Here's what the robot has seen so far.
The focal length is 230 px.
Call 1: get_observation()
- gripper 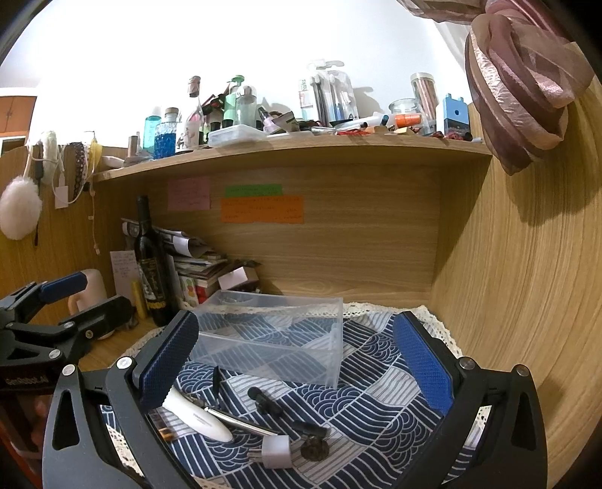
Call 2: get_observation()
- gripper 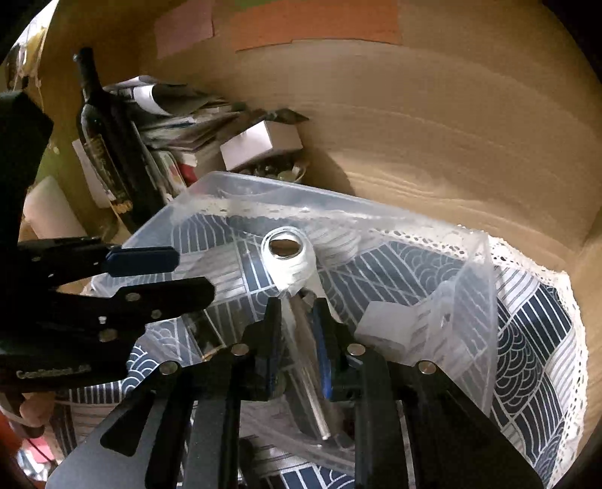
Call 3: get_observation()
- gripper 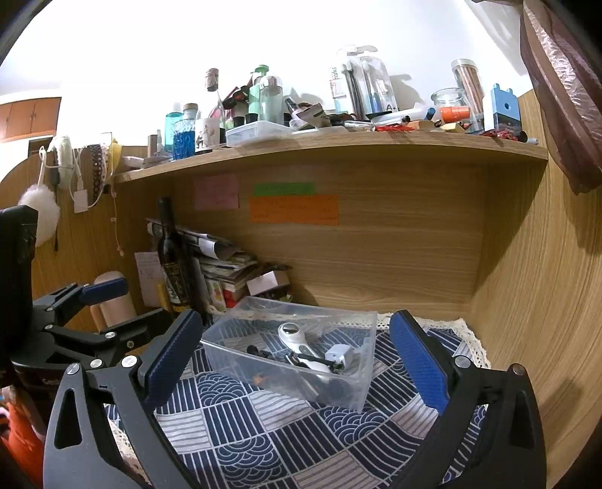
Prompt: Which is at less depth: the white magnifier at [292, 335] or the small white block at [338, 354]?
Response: The small white block is nearer.

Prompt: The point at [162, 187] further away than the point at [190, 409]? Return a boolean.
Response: true

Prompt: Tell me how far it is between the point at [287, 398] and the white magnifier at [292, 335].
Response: Looks like 0.119 meters.

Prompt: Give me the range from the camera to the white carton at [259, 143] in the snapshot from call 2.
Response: Looks like 0.225 meters.

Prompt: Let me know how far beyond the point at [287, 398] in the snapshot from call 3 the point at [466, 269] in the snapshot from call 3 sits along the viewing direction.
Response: Depth difference is 0.101 meters.

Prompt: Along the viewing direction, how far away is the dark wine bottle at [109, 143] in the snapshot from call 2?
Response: Maybe 0.187 meters.

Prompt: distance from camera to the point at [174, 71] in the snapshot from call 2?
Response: It's about 0.264 meters away.

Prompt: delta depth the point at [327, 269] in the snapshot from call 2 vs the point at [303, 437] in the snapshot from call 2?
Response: 0.098 meters behind.

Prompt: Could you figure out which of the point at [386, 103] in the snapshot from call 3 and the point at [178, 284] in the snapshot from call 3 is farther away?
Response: The point at [178, 284] in the snapshot from call 3 is the more distant one.

